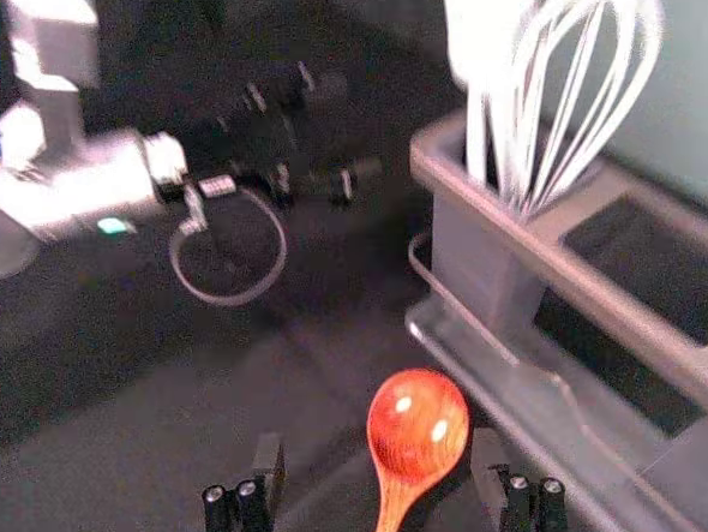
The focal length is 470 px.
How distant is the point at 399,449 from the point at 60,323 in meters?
0.297

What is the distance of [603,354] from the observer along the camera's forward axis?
328mm

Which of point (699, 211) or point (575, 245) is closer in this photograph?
point (575, 245)

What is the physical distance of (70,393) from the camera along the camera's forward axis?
1.138ft

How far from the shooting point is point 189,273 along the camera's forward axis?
408 mm

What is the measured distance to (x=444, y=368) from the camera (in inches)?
13.01

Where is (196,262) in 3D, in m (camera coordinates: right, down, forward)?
(-0.139, -0.003, 0.415)

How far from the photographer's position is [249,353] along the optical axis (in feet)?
1.164

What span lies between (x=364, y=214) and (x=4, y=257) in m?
0.273

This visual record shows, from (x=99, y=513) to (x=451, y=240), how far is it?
280 mm

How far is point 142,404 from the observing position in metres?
0.337

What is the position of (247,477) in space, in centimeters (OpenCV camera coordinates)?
(-6.8, 13.6, 30.1)

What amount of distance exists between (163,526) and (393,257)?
0.253 metres

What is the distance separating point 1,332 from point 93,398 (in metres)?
0.119

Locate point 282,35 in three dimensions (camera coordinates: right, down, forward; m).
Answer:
(-0.103, -0.333, 0.682)

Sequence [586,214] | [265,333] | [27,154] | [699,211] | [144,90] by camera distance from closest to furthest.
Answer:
[586,214]
[27,154]
[265,333]
[699,211]
[144,90]

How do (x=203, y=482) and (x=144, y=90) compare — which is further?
(x=144, y=90)

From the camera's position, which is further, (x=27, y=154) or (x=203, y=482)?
(x=203, y=482)

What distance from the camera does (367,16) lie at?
67.8cm

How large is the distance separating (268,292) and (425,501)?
7.72 inches

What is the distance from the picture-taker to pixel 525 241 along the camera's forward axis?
0.658ft

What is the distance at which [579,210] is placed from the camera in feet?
0.644

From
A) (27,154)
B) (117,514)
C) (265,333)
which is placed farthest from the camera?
(265,333)
